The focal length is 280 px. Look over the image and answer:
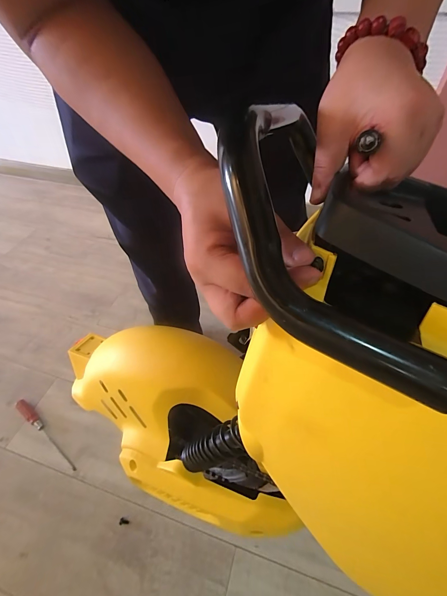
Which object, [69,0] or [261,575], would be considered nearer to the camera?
[69,0]

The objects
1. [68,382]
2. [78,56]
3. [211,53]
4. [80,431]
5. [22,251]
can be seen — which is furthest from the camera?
[22,251]

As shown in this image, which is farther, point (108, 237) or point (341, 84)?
point (108, 237)

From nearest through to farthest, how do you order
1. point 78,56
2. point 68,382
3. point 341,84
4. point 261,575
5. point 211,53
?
point 341,84 → point 78,56 → point 211,53 → point 261,575 → point 68,382

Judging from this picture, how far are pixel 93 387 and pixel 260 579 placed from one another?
490 mm

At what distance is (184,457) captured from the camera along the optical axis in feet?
1.320

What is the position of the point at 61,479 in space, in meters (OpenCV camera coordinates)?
(-0.375, 0.421, 0.646)

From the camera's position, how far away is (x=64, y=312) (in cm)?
97.9

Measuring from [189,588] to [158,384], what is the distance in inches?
17.47

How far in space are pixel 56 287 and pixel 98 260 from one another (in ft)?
0.668

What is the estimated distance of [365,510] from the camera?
0.787 feet

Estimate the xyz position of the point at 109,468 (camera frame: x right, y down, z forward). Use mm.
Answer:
(-272, 408, 666)

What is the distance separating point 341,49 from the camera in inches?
8.52

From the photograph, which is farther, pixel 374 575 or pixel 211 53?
pixel 211 53

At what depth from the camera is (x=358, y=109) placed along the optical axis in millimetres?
191

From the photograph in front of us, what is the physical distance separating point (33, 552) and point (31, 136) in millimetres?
1799

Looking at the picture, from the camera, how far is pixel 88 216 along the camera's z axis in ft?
4.573

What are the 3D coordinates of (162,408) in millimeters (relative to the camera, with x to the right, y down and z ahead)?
(-91, 165, 417)

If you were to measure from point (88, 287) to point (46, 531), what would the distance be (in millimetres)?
736

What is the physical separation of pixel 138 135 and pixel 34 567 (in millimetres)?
785

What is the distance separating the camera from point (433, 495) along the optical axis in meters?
0.200

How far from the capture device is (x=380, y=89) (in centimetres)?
18.0

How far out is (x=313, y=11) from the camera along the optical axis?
34.0cm
